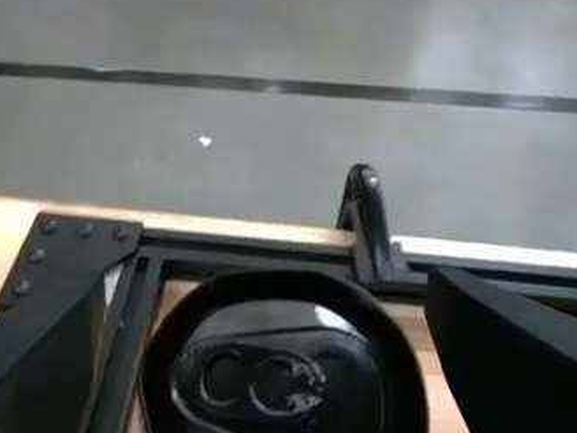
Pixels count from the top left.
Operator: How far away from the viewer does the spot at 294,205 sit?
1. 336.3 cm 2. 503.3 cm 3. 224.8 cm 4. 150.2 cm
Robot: 4
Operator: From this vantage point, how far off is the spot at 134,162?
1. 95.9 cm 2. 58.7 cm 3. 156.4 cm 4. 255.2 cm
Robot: 3
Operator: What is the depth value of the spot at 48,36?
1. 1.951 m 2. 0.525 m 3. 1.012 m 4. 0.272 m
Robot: 1
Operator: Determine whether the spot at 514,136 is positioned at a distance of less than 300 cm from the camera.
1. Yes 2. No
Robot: 1
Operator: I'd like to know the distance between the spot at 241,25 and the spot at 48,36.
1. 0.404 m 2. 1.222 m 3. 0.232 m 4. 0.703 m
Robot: 4
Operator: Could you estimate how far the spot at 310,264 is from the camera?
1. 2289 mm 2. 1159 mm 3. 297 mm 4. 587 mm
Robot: 3
